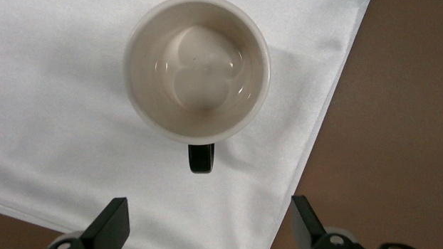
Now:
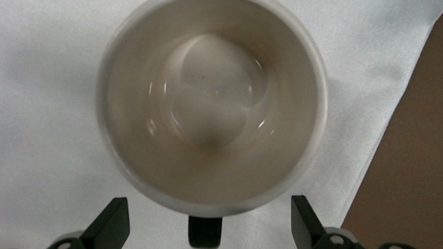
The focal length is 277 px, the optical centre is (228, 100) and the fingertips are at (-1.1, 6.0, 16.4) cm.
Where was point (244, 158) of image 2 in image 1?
[229, 115]
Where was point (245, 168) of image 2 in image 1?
[228, 120]
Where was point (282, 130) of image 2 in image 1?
[254, 93]
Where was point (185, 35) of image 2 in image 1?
[179, 28]
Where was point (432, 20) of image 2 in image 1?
[360, 4]
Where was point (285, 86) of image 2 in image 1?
[255, 60]
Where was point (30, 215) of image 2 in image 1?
[75, 170]
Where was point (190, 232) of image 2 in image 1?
[190, 159]
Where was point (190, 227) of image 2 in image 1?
[190, 154]
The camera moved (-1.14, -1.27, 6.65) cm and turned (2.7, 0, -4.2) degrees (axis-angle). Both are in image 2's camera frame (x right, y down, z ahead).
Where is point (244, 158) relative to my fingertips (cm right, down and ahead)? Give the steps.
Match in image 1: (229, 115)
Lens distortion: small
Corrected for the turn = (229, 115) rotated by (-2.7, 0, 4.2) degrees = (227, 128)
Disparity in y = 128 - 158 = -30 px
Pixels from centre = 128 - 100 = 28 px
Depth = (focal length * move down - pixels from centre * move ahead) / disparity = (277 * (-1.27) - 28 * 6.65) / (-30) = (-351.79 - 186.2) / (-30) = -537.99 / (-30) = 17.9 cm
Right of the camera = (x - centre x) * depth / focal length = (244 - 228) * 17.9 / 277 = 1.0 cm
Down from the camera = (y - centre y) * depth / focal length = (158 - 100) * 17.9 / 277 = 3.7 cm
Offset = (right, down, depth) - fingertips = (1.0, 3.7, 17.9) - (-1.1, 6.0, 16.4) = (2.1, -2.3, 1.5) cm
Between the fingers? no
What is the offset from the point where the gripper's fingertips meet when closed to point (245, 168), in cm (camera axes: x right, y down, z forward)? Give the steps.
Match in image 1: (228, 120)
Lens distortion: small
Corrected for the turn = (228, 120) rotated by (-2.7, 0, 4.2) degrees = (226, 133)
Disparity in y = 133 - 168 = -35 px
Pixels from centre = 133 - 100 = 33 px
Depth = (focal length * move down - pixels from centre * move ahead) / disparity = (277 * (-1.27) - 33 * 6.65) / (-35) = (-351.79 - 219.45) / (-35) = -571.24 / (-35) = 16.3 cm
Right of the camera = (x - centre x) * depth / focal length = (245 - 228) * 16.3 / 277 = 1.0 cm
Down from the camera = (y - centre y) * depth / focal length = (168 - 100) * 16.3 / 277 = 4.0 cm
Offset = (right, down, depth) - fingertips = (1.0, 4.0, 16.3) - (-1.1, 6.0, 16.4) = (2.1, -2.0, -0.1) cm
Between the fingers? no
